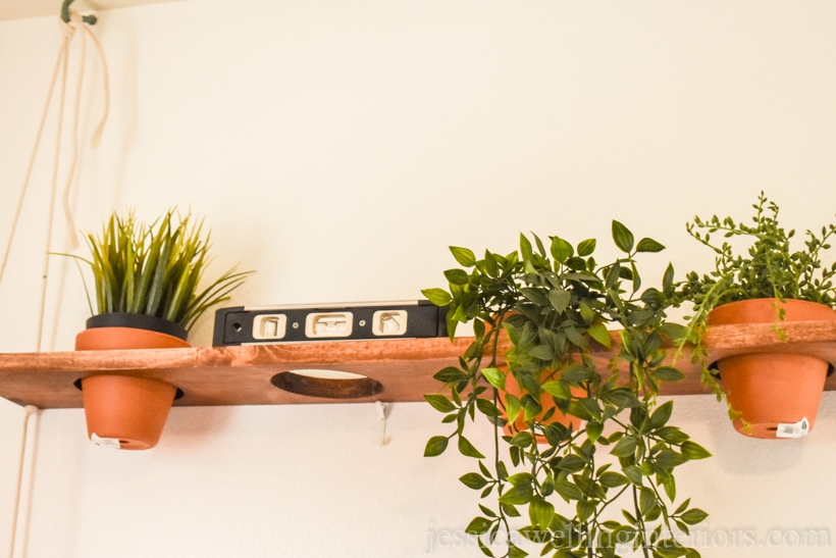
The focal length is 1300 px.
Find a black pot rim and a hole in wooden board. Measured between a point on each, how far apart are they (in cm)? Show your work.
Black pot rim: pixel (138, 323), depth ~ 118.8 cm
Hole in wooden board: pixel (326, 384), depth ~ 122.7 cm
Difference in the image plane ~ 18.0 cm
Depth difference = 122.7 - 118.8 = 3.9 cm
Distance = sqrt(difference in the image plane**2 + depth difference**2) = sqrt(18.0**2 + 3.9**2) = 18.4 cm
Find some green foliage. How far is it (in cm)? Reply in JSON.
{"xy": [156, 269], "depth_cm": 122.4}
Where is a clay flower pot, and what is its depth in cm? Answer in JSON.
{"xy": [127, 394], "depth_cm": 116.0}
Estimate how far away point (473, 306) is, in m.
1.074
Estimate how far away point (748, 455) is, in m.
1.162
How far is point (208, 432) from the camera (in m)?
1.267
